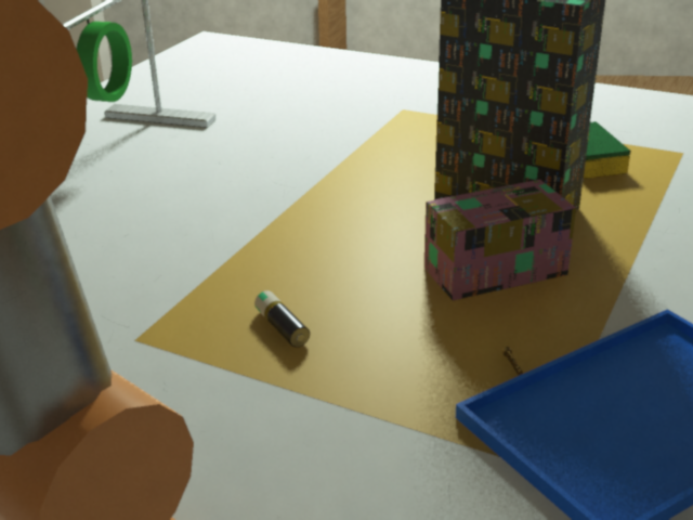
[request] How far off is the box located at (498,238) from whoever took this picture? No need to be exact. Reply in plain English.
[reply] The camera is 86 cm from the box located at (498,238).
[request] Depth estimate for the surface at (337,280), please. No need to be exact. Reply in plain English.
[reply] I'd estimate 91 cm.
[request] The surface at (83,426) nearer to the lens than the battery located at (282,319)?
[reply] Yes
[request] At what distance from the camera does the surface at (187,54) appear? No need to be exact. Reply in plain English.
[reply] That's 152 cm.
